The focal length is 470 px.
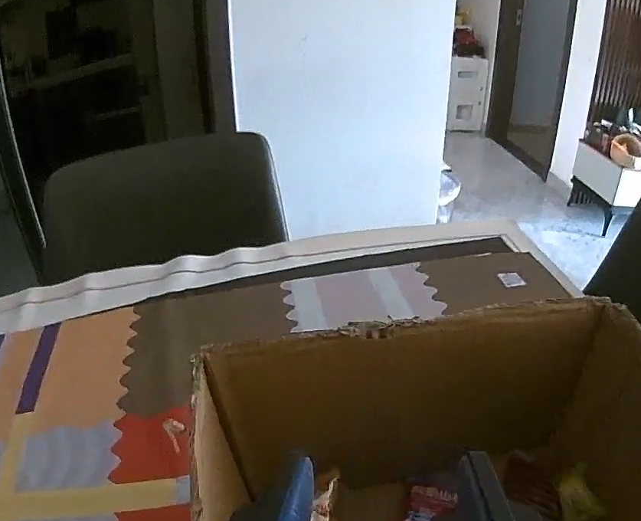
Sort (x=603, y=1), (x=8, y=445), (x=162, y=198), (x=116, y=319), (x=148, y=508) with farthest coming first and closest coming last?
1. (x=603, y=1)
2. (x=162, y=198)
3. (x=116, y=319)
4. (x=8, y=445)
5. (x=148, y=508)

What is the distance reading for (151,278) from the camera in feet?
1.820

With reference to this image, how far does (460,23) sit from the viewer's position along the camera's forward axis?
10.937ft

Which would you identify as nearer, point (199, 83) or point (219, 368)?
point (219, 368)

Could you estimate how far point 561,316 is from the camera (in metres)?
0.234

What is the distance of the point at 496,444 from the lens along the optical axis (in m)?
0.293

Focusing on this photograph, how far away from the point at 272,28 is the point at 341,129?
0.354 metres

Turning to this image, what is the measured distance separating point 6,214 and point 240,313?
136.7cm

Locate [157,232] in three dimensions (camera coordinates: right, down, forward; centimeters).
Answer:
(-24.1, -4.7, 66.9)

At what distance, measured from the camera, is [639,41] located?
6.160 feet

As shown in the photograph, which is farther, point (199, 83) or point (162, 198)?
point (199, 83)

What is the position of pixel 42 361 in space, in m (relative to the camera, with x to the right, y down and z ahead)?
(-0.307, 0.093, 0.443)

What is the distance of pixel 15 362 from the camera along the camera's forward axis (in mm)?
444

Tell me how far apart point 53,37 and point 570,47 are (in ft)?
11.078

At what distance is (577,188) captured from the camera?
2302 mm

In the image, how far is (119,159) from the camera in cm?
65.7

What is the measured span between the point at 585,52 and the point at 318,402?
257.5cm

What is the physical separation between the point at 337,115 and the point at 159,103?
0.594 meters

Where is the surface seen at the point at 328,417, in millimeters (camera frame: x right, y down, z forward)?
(4, 86, 249)

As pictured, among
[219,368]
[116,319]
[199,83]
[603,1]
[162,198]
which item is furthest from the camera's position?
[603,1]

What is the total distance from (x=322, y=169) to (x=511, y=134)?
8.422 ft

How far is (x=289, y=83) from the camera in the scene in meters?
1.215

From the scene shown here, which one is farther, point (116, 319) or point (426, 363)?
point (116, 319)
